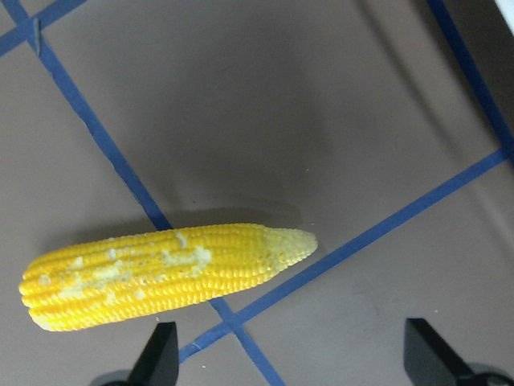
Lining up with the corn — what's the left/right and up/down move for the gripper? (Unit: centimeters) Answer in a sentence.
Shift it 7.1 cm left and 0.6 cm up.
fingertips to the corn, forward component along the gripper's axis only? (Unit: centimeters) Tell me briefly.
6.2 cm.
